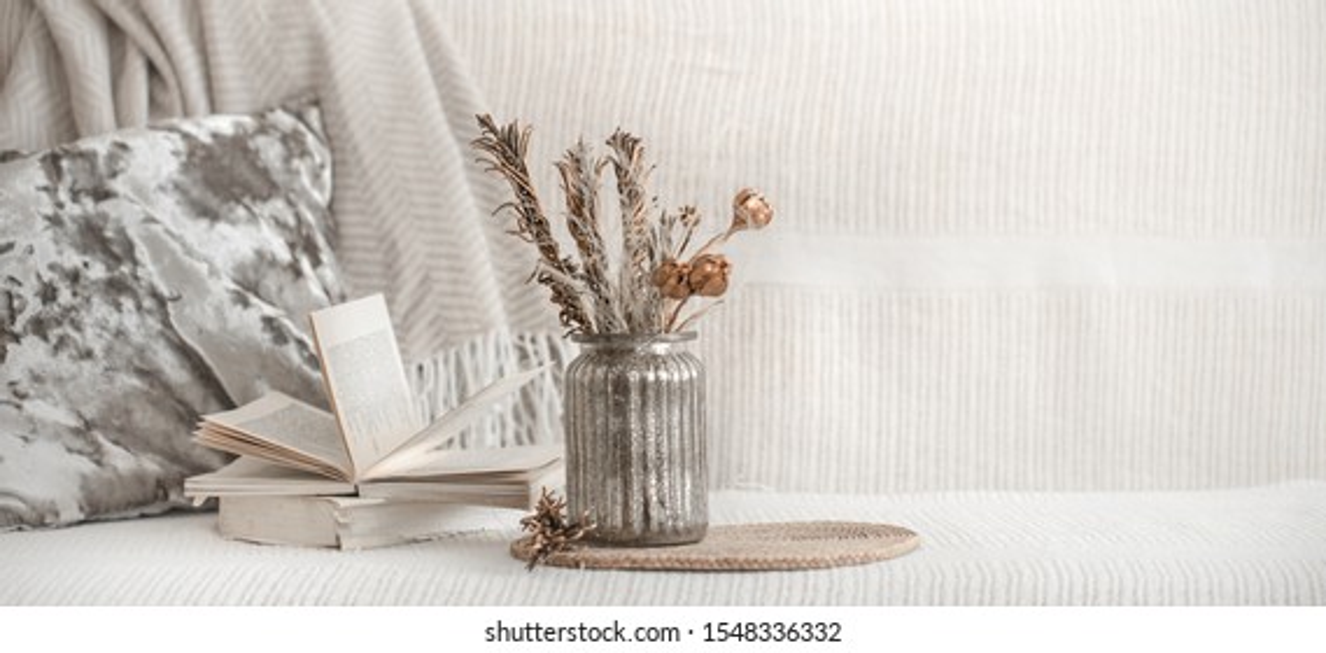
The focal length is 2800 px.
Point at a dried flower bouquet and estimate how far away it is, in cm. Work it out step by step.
Position in the image: (644, 236)
Edges: (474, 145), (718, 302)
Span in pixels = √((718 - 474)² + (302 - 145)²) = 290 px
Actual span ≈ 25.5 cm
Depth = focal length · actual span / span in pixels = 2800 · 25.5 / 290 = 246.2 cm
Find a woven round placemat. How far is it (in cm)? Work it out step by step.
Position in the image: (749, 551)
Edges: (516, 556), (917, 542)
Span in pixels = √((917 - 516)² + (556 - 542)²) = 401 px
Actual span ≈ 34.6 cm
Depth = focal length · actual span / span in pixels = 2800 · 34.6 / 401 = 241.6 cm
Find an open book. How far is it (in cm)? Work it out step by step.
Position in the image: (367, 430)
Edges: (203, 420), (558, 448)
Span in pixels = √((558 - 203)² + (448 - 420)²) = 356 px
Actual span ≈ 32.6 cm
Depth = focal length · actual span / span in pixels = 2800 · 32.6 / 356 = 256.4 cm
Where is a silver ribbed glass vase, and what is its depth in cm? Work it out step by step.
Position in the image: (637, 439)
Edges: (628, 334), (646, 544)
Span in pixels = √((646 - 628)² + (544 - 334)²) = 211 px
Actual span ≈ 18.2 cm
Depth = focal length · actual span / span in pixels = 2800 · 18.2 / 211 = 241.5 cm
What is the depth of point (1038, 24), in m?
2.969
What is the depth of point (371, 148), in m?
2.952
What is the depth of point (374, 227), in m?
2.939
